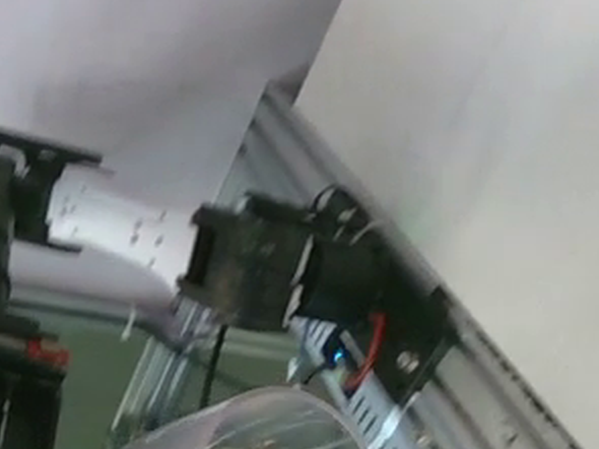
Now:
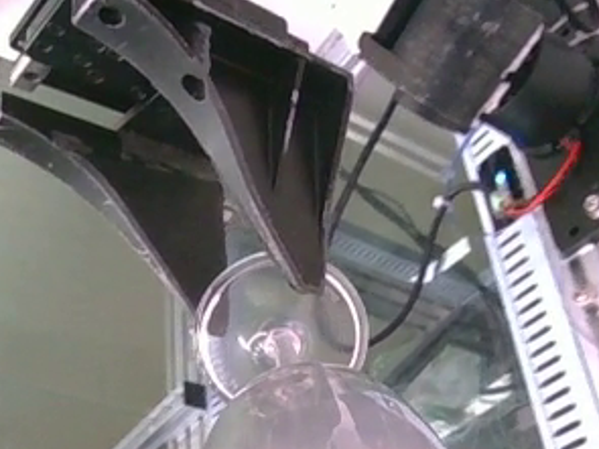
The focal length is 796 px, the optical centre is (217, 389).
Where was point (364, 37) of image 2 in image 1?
[179, 280]
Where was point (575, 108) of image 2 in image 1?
[370, 289]
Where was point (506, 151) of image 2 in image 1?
[336, 334]
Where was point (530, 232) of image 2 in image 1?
[372, 395]
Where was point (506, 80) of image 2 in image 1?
[299, 283]
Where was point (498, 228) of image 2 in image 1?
[348, 397]
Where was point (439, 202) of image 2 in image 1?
[297, 388]
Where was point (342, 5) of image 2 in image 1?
[158, 259]
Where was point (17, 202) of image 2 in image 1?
out of view
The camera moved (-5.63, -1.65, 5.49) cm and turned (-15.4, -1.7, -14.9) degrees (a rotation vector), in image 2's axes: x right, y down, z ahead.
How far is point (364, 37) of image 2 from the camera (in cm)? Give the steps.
In image 1: (179, 280)
Lens distortion: small
With the camera's turn undone = (179, 280) rotated by (15.4, 1.7, 14.9) degrees = (261, 47)
Disparity in x = 261 - 364 = -103 px
Pixels from centre = 261 - 217 = 44 px
Depth = (focal length * move right - pixels from centre * move ahead) / disparity = (796 * (-5.63) - 44 * 5.49) / (-103) = (-4481.48 - 241.56) / (-103) = -4723.04 / (-103) = 45.9 cm
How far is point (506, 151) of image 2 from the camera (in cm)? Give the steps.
In image 1: (336, 334)
Lens distortion: small
With the camera's turn undone = (336, 334) rotated by (15.4, 1.7, 14.9) degrees = (406, 150)
Disparity in x = 406 - 506 = -100 px
Pixels from centre = 406 - 217 = 189 px
Depth = (focal length * move right - pixels from centre * move ahead) / disparity = (796 * (-5.63) - 189 * 5.49) / (-100) = (-4481.48 - 1037.61) / (-100) = -5519.09 / (-100) = 55.2 cm
